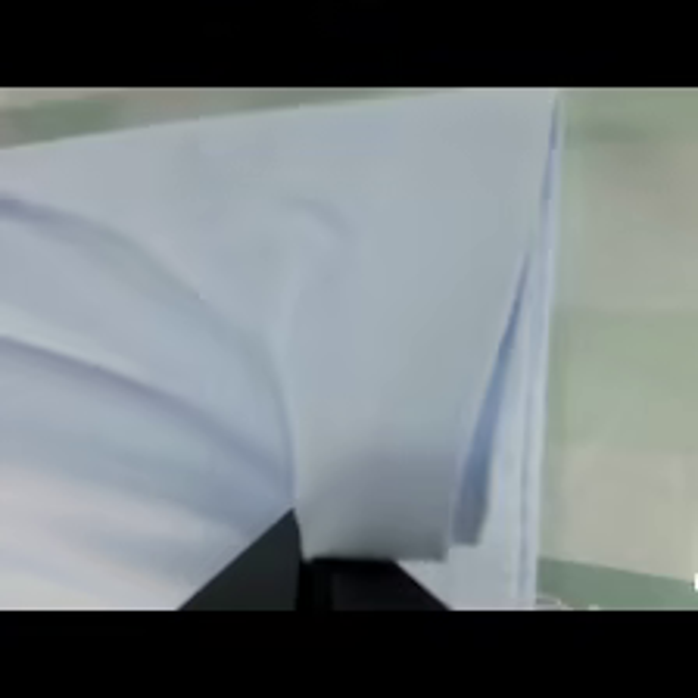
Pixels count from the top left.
Operator: Which has more distance from the camera: the surface at [590, 543] or the surface at [606, 275]?
Robot: the surface at [590, 543]
Operator: Which has more distance from the camera: the surface at [627, 303] or the surface at [574, 568]?
Robot: the surface at [574, 568]
Operator: Which has more distance from the camera: the surface at [612, 260] or the surface at [384, 590]?
Robot: the surface at [612, 260]
Operator: Compute the depth of the surface at [624, 468] in camera coordinates.
Robot: 21.3 cm
Operator: In three-dimensional space, how far apart are the surface at [590, 543] and the surface at [384, 590]?
Robot: 11.8 cm
